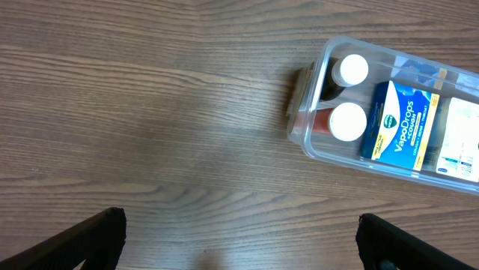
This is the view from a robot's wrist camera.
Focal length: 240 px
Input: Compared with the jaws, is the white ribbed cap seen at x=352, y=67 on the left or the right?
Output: right
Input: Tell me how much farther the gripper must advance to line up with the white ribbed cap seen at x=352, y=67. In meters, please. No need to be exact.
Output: 0.17
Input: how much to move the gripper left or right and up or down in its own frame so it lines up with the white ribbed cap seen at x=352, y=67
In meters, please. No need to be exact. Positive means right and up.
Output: 0.11, 0.03
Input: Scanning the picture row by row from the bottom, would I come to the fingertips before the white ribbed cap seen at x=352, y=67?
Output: yes
